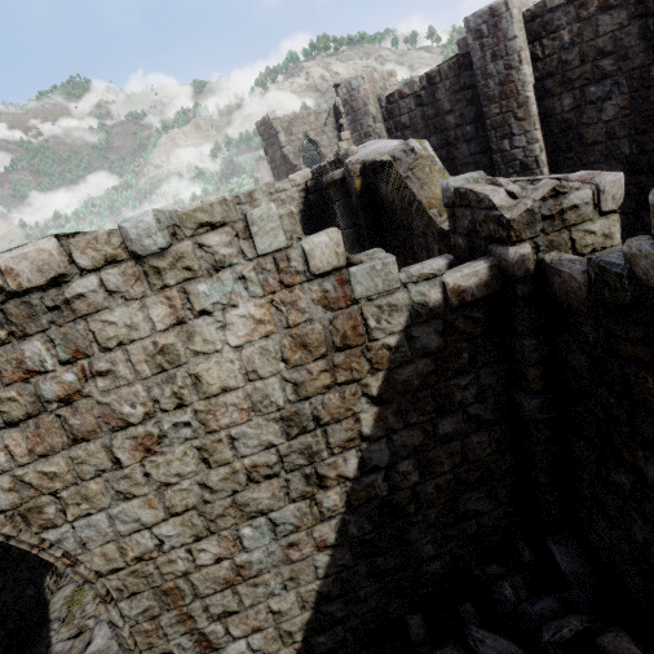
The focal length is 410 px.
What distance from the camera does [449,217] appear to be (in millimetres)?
5445

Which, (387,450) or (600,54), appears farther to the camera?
(600,54)

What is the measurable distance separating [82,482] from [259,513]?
202 cm

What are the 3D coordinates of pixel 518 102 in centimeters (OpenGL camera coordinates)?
(510, 600, -1098)

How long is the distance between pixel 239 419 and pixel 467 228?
3.54 m

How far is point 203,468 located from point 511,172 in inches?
453

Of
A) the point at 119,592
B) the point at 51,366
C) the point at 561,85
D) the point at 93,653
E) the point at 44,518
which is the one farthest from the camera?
the point at 561,85

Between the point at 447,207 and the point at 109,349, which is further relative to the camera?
the point at 447,207

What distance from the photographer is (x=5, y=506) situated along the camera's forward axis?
436 cm

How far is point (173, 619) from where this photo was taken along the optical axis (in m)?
5.29

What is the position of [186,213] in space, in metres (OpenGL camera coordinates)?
(-1.57, 1.27, -4.48)

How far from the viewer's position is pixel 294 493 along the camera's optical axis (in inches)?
201

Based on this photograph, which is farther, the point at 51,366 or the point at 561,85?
the point at 561,85

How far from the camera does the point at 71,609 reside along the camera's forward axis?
828 cm

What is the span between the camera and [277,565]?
5369 mm

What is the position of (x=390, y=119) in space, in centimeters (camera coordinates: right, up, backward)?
(221, 727, -1419)

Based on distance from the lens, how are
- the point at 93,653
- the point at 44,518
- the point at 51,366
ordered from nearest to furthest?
the point at 51,366, the point at 44,518, the point at 93,653

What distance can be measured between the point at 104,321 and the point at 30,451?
1.60 metres

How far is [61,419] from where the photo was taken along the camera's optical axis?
13.9 feet

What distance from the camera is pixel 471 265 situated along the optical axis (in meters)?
4.70

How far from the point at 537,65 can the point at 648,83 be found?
2528 millimetres

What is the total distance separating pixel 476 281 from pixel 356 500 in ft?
10.0

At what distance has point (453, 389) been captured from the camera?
5.16 m
